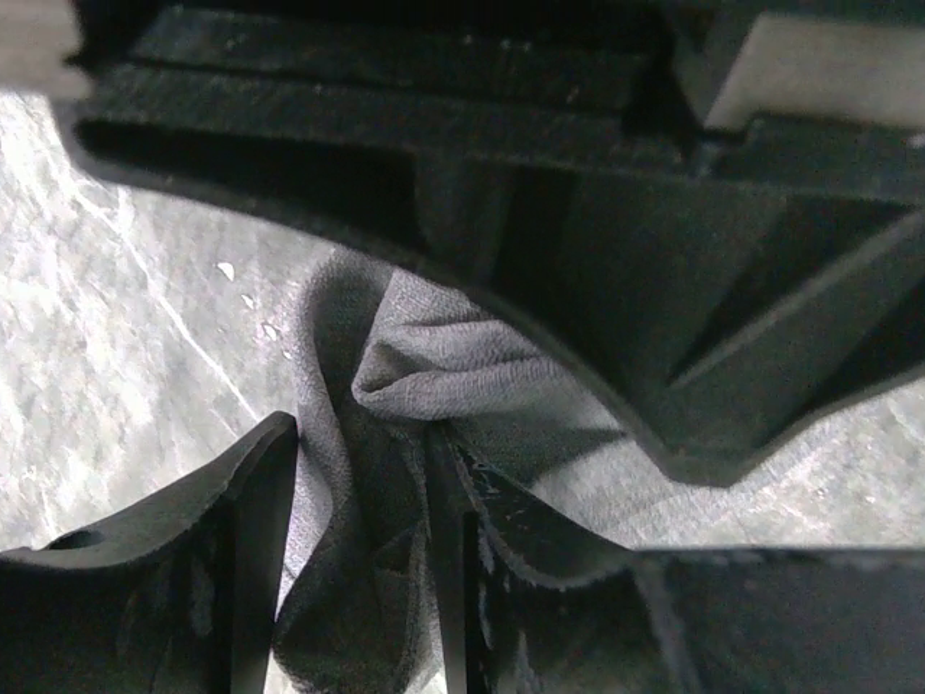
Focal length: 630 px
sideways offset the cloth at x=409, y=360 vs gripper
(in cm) Looks like 1.2cm right.
